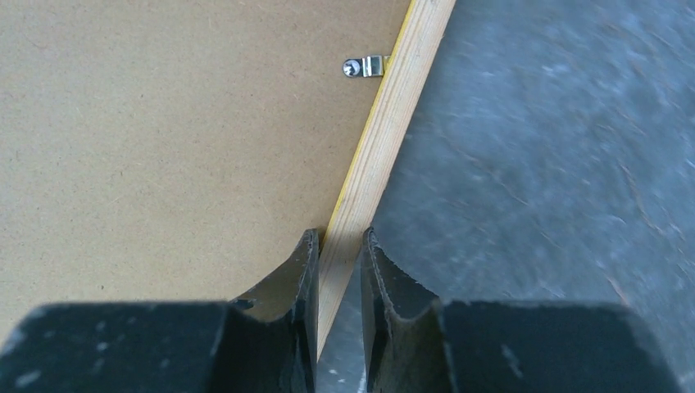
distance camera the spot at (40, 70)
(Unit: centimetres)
13.5 cm.
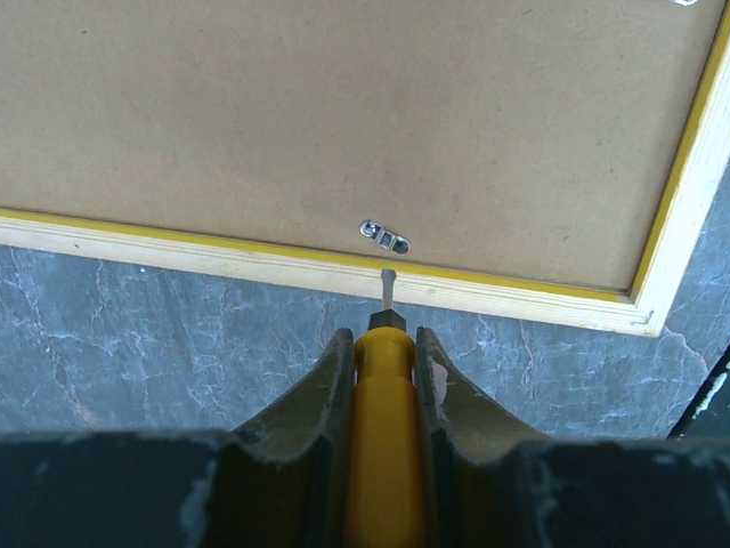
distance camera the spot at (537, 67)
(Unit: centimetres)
18.0 cm.
